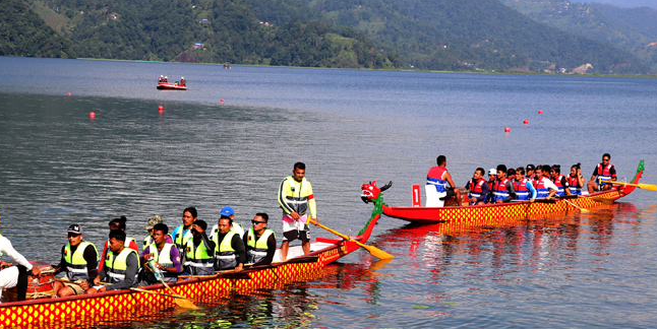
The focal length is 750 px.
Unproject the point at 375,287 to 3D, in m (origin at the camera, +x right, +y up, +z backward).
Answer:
(1.34, -3.52, -21.43)

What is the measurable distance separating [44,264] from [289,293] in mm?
6577

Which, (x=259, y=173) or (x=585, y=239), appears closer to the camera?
(x=585, y=239)

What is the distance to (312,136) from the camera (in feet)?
198

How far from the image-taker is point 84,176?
3680cm

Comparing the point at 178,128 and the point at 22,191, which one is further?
the point at 178,128

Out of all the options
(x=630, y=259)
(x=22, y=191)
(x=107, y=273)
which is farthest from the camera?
(x=22, y=191)

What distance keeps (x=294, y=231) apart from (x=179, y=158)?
959 inches

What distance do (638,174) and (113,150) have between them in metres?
30.6

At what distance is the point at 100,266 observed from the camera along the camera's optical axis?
19.2 m

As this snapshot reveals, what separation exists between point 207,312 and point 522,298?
8720 millimetres

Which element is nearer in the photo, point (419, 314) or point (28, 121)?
point (419, 314)

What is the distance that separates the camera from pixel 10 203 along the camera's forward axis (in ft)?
97.4

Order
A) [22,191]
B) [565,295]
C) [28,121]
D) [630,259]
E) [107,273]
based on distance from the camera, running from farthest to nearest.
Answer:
[28,121]
[22,191]
[630,259]
[565,295]
[107,273]

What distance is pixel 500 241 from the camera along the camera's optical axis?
2832 cm

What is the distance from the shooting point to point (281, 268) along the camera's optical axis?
2104cm

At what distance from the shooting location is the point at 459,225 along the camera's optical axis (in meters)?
30.5

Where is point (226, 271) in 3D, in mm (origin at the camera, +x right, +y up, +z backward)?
(-2648, -2779, -19378)

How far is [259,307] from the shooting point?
62.9 feet

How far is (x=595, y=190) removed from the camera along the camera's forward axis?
38250mm

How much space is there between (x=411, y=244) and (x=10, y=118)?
46525 mm

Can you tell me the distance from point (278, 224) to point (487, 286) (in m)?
9.44

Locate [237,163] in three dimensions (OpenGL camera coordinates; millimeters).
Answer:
(-5278, 29, -43388)
